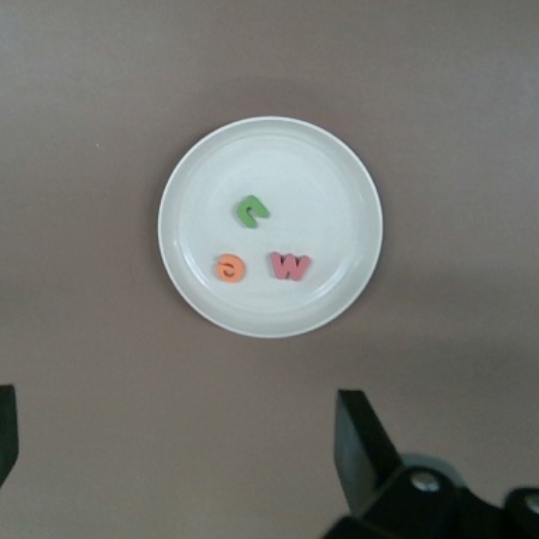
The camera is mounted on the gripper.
Prompt: Report the distance the plate located at <318, 213> lies ahead of the fingertips along the gripper's heading.
[1] 13.2 inches
[2] 23.0 inches
Response: [1] 13.2 inches

Prompt: Would the gripper have to move left or right to meet the plate located at <318, 213>?
[1] left
[2] right
Response: [2] right

